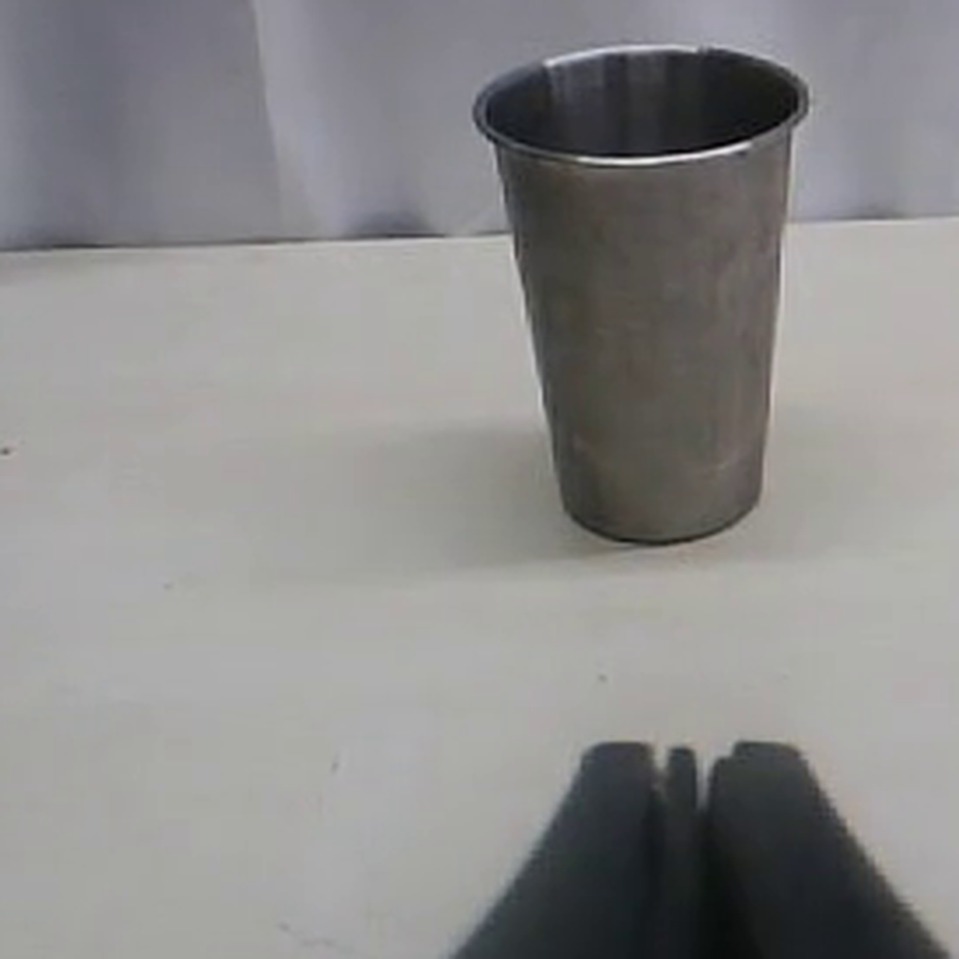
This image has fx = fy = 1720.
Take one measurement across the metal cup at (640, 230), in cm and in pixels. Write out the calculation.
Real size ≈ 14.4 cm
Endpoints: (640, 47), (640, 544)
Apparent size = 544 - 47 = 497 px
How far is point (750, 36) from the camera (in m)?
0.660
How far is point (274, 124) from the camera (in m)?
0.671
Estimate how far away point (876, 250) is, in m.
0.662
